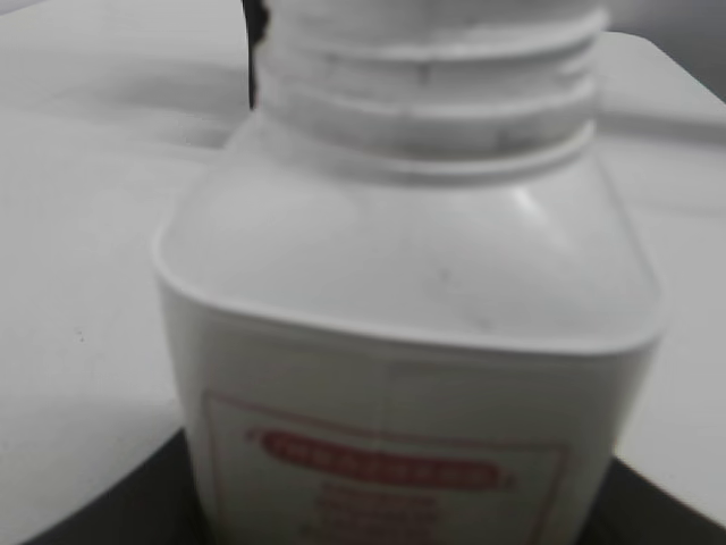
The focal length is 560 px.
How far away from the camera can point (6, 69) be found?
35.0cm

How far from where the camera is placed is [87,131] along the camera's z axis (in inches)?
10.95

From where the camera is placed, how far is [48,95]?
0.317 meters

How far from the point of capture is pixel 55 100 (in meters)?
0.313
